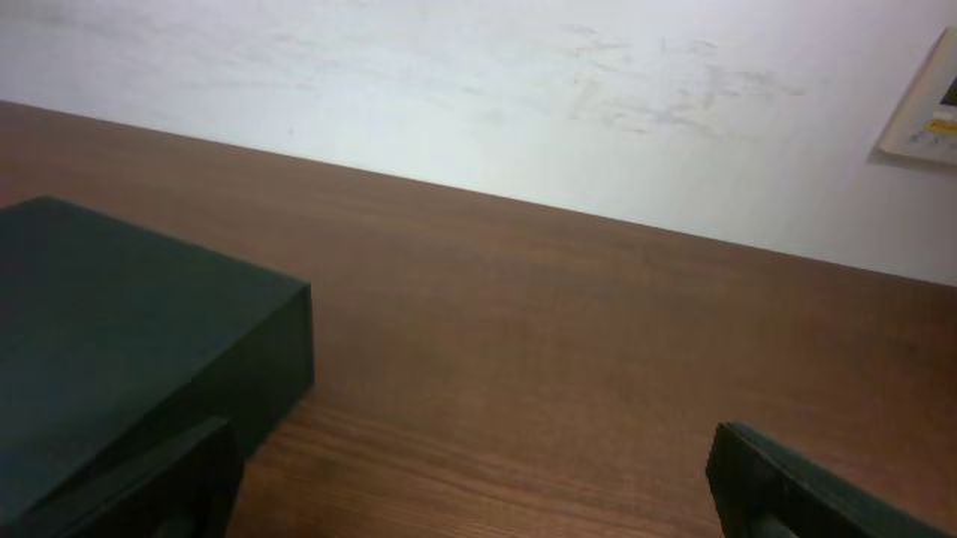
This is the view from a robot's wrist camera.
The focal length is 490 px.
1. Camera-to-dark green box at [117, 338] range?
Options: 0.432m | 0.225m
0.225m
